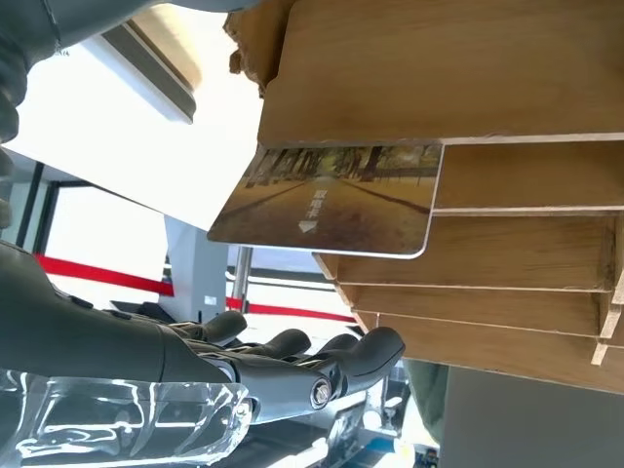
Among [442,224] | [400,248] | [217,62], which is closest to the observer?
[400,248]

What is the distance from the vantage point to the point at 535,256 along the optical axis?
149mm

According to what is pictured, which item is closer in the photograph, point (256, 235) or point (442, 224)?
point (256, 235)

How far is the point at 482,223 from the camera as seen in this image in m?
0.161

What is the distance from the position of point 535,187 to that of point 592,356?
9.7cm

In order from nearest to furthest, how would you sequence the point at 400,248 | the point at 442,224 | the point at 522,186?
1. the point at 400,248
2. the point at 522,186
3. the point at 442,224

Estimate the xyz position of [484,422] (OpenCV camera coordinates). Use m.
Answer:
(0.112, 0.124, 0.276)

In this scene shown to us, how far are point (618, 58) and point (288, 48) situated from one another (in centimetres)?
8.4

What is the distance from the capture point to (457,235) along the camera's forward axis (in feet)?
0.539

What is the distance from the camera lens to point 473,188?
12.4 centimetres

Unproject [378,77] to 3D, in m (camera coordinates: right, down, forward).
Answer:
(0.018, -0.042, 0.114)

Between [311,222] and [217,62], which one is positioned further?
[217,62]

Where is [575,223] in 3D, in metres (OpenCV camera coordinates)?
(0.090, -0.003, 0.145)

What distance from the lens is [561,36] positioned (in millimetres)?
98

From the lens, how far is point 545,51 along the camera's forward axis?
0.099 meters

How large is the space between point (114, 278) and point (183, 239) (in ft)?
0.896

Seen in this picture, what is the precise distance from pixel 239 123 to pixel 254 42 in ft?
0.588

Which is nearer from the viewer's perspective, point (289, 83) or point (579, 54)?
point (579, 54)

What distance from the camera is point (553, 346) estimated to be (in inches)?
7.37

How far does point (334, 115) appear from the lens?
0.116m

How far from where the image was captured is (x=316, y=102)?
0.391 ft

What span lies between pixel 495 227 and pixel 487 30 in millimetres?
75

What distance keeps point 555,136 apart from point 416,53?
0.134 feet
